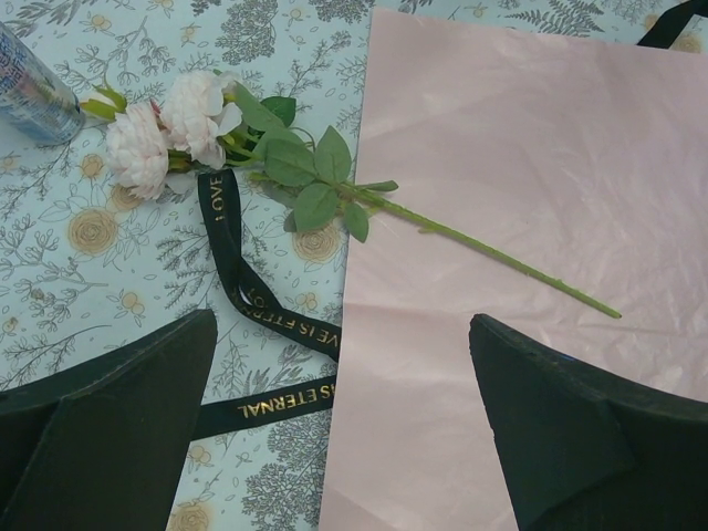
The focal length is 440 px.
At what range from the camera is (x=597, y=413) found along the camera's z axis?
0.245 ft

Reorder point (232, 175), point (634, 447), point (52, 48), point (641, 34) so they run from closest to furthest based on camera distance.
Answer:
point (634, 447), point (232, 175), point (52, 48), point (641, 34)

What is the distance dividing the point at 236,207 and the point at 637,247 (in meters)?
0.350

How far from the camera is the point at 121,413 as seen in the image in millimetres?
88

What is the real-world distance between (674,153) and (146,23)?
49.3cm

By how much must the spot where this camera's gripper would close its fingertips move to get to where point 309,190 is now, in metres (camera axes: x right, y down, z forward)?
(-0.027, -0.079, 0.190)

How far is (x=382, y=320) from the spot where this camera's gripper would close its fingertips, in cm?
20.5

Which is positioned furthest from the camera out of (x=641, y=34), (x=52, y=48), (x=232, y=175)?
(x=641, y=34)

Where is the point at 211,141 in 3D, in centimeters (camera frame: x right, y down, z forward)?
(-9.9, -9.5, 32.0)

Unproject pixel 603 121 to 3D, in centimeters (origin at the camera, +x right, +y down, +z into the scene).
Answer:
(23.8, -13.7, 39.6)

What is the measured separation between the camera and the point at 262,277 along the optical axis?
0.356 metres

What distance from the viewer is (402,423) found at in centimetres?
34.1

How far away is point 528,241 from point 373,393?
0.185 meters

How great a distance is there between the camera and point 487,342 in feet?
0.433

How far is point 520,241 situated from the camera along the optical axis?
14.68 inches

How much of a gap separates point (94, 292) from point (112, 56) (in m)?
0.206

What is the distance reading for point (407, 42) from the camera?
0.394 meters

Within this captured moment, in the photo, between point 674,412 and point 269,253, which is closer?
point 674,412

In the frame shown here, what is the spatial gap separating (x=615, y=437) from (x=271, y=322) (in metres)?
0.273

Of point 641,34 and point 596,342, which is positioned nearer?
point 596,342

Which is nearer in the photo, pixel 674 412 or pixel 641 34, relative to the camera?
pixel 674 412

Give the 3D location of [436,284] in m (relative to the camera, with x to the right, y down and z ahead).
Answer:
(0.076, 0.013, 0.361)

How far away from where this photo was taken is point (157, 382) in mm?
104

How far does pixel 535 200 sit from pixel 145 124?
0.323 meters

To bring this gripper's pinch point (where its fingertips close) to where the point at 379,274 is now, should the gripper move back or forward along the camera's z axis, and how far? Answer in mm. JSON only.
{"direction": "forward", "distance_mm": 210}

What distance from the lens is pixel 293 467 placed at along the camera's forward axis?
33.6 cm

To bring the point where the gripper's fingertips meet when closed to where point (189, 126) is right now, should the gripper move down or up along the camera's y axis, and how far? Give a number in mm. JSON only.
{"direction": "up", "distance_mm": 121}
